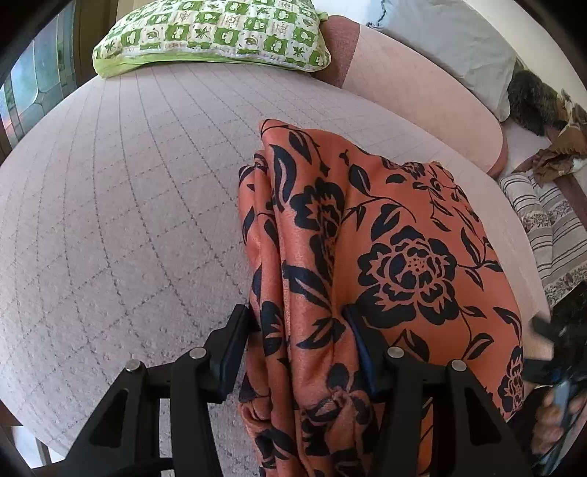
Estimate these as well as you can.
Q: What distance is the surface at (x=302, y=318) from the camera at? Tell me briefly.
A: It's 0.094 meters away.
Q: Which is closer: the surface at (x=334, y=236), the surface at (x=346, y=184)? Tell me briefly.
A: The surface at (x=334, y=236), by the look of it.
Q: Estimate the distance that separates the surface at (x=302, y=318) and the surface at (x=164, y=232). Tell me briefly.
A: 0.110 meters
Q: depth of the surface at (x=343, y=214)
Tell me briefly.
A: Depth: 0.139 meters.
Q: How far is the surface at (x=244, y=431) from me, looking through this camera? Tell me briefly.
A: Looks like 0.092 meters.
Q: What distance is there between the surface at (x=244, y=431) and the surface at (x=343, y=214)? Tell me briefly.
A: I get 0.142 meters.
